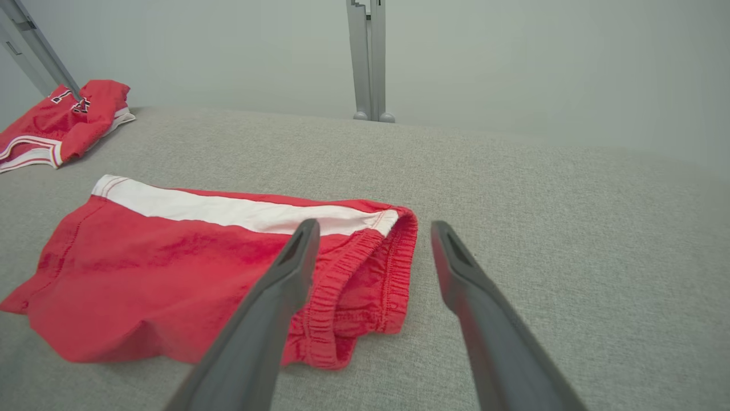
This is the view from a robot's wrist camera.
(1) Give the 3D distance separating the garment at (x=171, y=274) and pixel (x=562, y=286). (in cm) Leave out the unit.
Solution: 30.6
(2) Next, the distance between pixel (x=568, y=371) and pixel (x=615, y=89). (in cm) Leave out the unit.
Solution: 64.6
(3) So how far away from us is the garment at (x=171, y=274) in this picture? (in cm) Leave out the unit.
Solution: 22.0
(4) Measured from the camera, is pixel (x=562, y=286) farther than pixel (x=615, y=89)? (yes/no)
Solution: no
